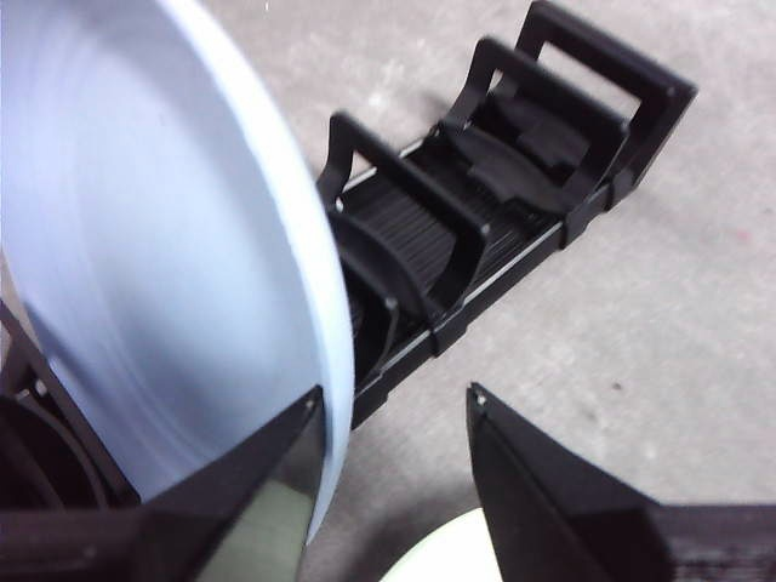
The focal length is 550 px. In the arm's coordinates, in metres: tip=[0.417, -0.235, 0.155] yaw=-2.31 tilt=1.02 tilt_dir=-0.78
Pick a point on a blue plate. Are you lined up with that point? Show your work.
Blue plate: pixel (135, 255)
Going straight down, the gripper lands at: (377, 545)
Gap right in the picture ≈ -0.095 m
Gap up in the picture ≈ 0.076 m
Picture right, in the arm's axes = (cos(yaw), sin(yaw)) = (cos(-2.31), sin(-2.31)) = (-0.674, -0.739)
Picture up, in the arm's axes = (-sin(yaw), cos(yaw)) = (0.739, -0.674)
Move = gap right · picture right + gap up · picture up = -0.095 · (-0.674, -0.739) + 0.076 · (0.739, -0.674) = (0.120, 0.019) m
Goal = tip + move = (0.417, -0.235) + (0.120, 0.019) = (0.537, -0.216) m
Length of the move = √(0.120² + 0.019²) = 0.121 m
Lined up (within 0.02 m)? 0.121 ≥ 0.02, so no
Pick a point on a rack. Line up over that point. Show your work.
Rack: pixel (485, 195)
Going straight down, the gripper lands at: (377, 545)
Gap right in the picture ≈ 0.065 m
Gap up in the picture ≈ 0.204 m
Picture right, in the arm's axes = (cos(yaw), sin(yaw)) = (cos(-2.31), sin(-2.31)) = (-0.674, -0.739)
Picture up, in the arm's axes = (-sin(yaw), cos(yaw)) = (0.739, -0.674)
Move = gap right · picture right + gap up · picture up = 0.065 · (-0.674, -0.739) + 0.204 · (0.739, -0.674) = (0.107, -0.186) m
Goal = tip + move = (0.417, -0.235) + (0.107, -0.186) = (0.524, -0.421) m
Length of the move = √(0.107² + (-0.186)²) = 0.215 m
Already lined up (within 0.02 m)? 0.215 ≥ 0.02, so no
